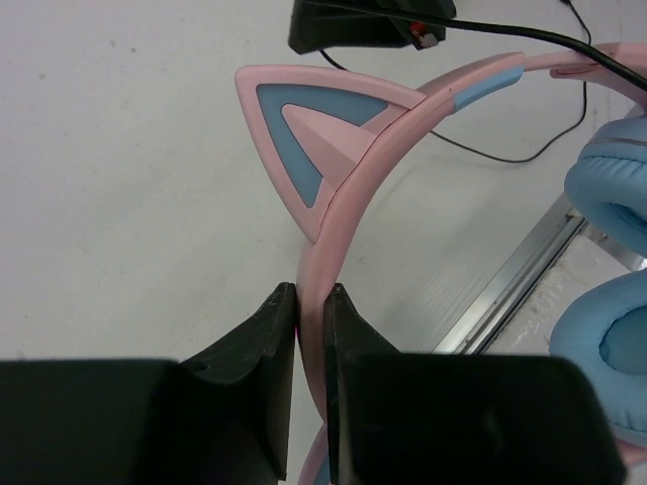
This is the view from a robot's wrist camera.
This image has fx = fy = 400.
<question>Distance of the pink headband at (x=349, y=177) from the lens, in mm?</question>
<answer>117mm</answer>
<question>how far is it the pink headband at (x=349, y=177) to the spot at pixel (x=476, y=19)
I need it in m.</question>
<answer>0.504m</answer>
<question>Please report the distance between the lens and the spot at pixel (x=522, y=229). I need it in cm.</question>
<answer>43.6cm</answer>
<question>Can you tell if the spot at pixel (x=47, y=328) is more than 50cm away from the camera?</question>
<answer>No</answer>
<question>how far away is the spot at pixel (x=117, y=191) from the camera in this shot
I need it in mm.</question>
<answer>427mm</answer>
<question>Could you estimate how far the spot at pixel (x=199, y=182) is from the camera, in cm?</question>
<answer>43.4cm</answer>
